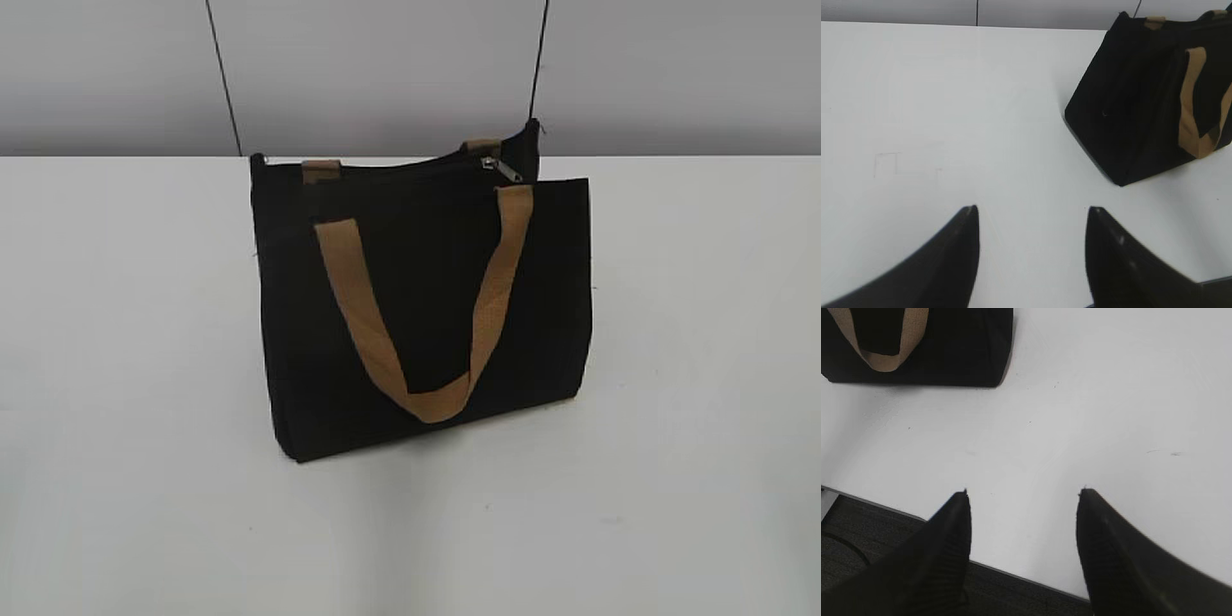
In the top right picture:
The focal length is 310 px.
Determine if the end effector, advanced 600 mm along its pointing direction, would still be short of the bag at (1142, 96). Nope.
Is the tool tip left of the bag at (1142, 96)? Yep.
